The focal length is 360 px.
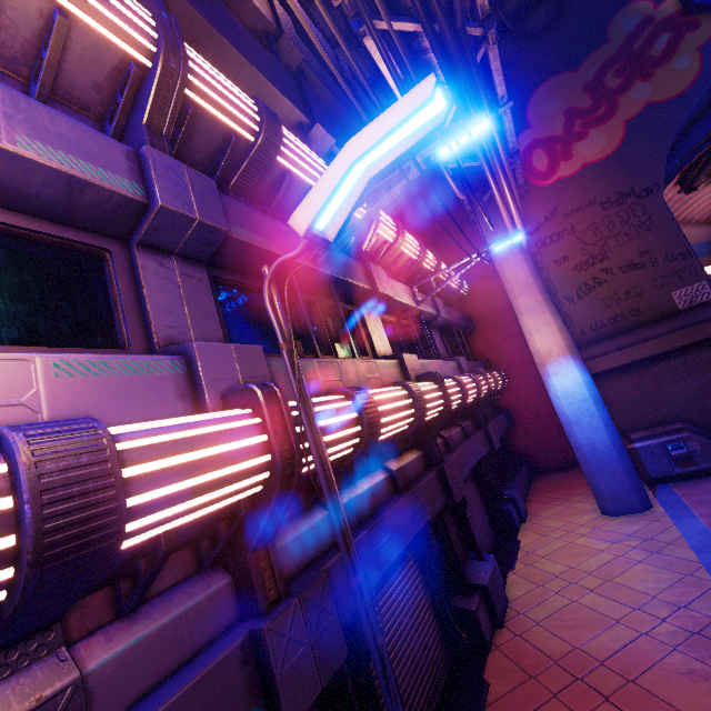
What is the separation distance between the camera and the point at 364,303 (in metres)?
8.09

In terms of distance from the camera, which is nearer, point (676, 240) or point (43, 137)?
point (43, 137)

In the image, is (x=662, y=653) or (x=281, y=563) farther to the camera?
(x=662, y=653)

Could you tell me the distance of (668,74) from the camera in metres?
12.0

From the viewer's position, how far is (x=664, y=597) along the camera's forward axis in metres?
5.97

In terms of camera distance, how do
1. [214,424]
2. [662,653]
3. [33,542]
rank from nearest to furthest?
1. [33,542]
2. [214,424]
3. [662,653]

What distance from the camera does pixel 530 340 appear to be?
1141 cm

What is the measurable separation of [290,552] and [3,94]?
15.7 ft

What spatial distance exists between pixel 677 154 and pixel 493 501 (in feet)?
49.5

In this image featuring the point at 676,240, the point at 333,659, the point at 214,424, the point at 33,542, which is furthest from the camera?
the point at 676,240

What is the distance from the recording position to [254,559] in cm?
312

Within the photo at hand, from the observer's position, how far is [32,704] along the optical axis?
6.32 feet

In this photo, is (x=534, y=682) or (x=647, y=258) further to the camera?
(x=647, y=258)

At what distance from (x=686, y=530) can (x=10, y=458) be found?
36.2 ft

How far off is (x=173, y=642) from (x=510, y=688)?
17.1ft

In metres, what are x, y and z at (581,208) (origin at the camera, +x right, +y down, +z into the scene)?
(8.39, -5.46, 13.19)

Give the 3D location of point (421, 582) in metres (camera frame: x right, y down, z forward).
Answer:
(1.15, 3.97, 6.21)

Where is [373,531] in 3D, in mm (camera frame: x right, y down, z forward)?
(241, 2312, 4668)

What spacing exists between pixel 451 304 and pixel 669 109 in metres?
9.68

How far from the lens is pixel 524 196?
14016 mm

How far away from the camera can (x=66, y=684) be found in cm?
205

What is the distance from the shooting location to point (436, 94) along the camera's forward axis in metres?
2.30

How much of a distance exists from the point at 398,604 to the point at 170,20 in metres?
8.37
